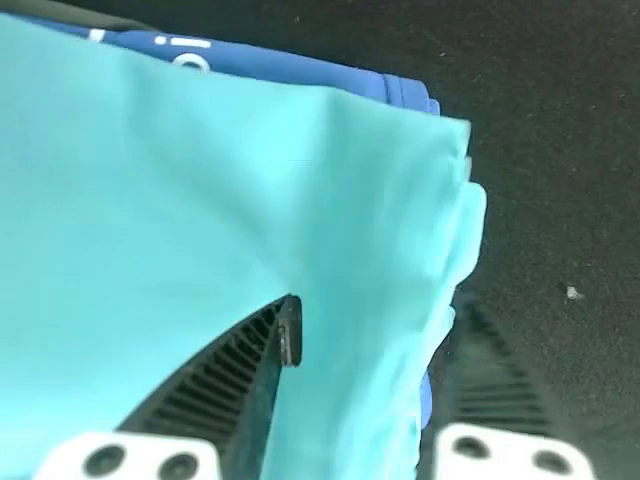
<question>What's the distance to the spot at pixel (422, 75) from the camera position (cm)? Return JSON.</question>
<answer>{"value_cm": 22.1}</answer>
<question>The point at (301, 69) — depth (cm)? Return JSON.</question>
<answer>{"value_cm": 18.0}</answer>
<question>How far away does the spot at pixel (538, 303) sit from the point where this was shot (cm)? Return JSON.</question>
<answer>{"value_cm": 23.4}</answer>
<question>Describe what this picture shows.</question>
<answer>Two black ribbed gripper fingers with white mounts reach over a folded turquoise cloth lying on top of a blue one, on a dark surface.</answer>
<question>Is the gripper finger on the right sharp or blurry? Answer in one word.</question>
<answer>Blurry</answer>
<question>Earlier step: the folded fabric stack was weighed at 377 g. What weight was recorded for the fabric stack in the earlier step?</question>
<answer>377 g</answer>
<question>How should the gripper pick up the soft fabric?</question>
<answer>Pinch an edge gently</answer>
